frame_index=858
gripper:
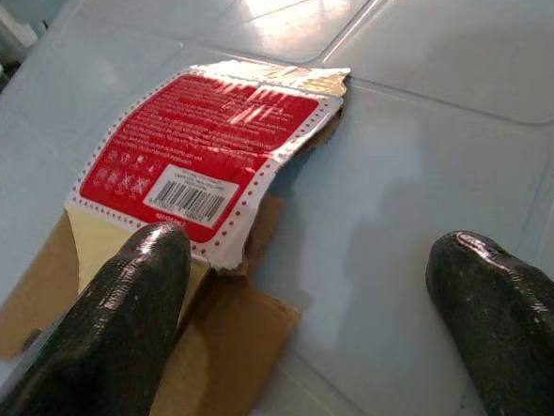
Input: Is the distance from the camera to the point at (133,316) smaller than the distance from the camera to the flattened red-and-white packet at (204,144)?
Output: Yep.
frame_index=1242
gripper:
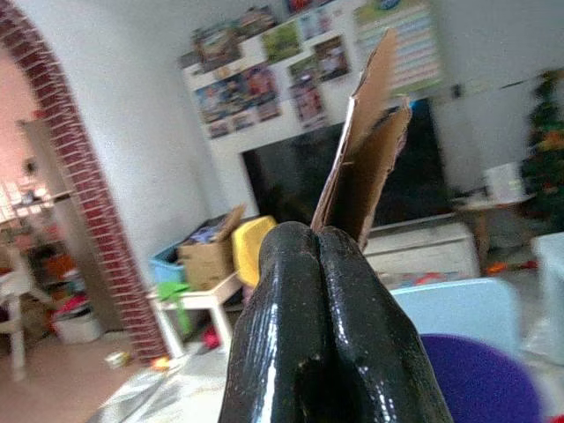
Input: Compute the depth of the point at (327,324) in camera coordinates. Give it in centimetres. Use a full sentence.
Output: The point at (327,324) sits 6.1 centimetres from the camera.
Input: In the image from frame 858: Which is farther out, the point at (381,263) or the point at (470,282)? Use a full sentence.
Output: For the point at (381,263) versus the point at (470,282), the deeper object is the point at (381,263).
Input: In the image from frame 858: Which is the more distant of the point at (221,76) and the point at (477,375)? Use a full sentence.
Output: From the camera's viewpoint, the farther of the point at (221,76) and the point at (477,375) is the point at (221,76).
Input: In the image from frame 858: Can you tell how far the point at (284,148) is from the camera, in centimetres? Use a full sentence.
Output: The picture puts the point at (284,148) at a depth of 13.0 centimetres.
